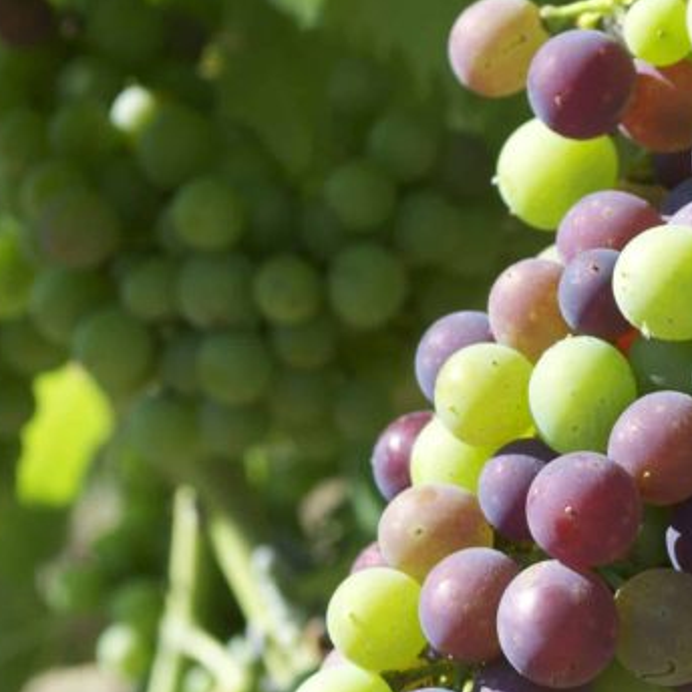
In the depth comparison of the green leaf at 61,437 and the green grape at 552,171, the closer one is the green grape.
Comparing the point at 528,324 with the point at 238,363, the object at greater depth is the point at 238,363.
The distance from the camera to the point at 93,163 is 0.469 metres.
